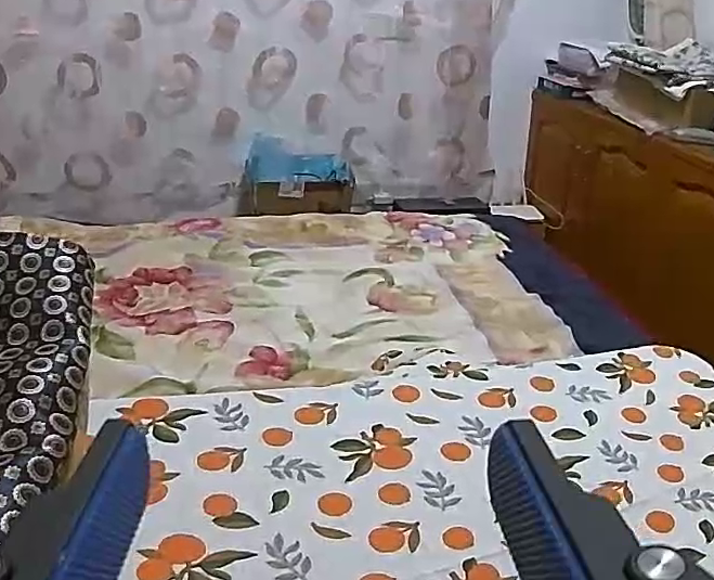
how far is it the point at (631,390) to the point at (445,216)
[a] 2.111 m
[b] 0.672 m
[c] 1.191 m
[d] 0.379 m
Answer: c
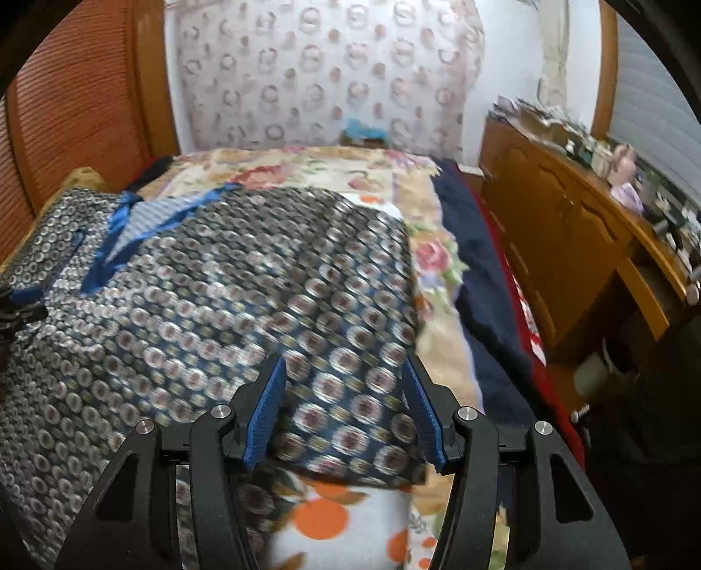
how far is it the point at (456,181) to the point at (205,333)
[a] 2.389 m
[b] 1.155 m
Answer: b
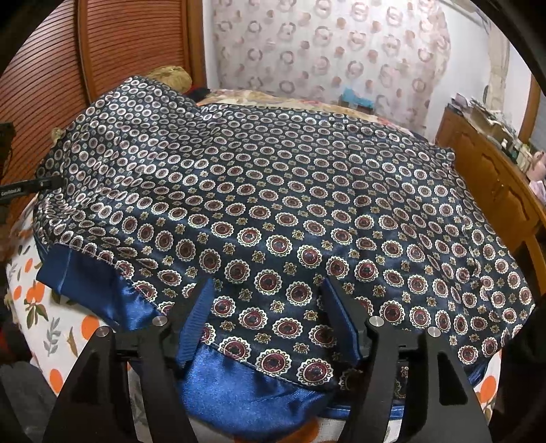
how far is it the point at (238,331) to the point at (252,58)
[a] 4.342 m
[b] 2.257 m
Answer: b
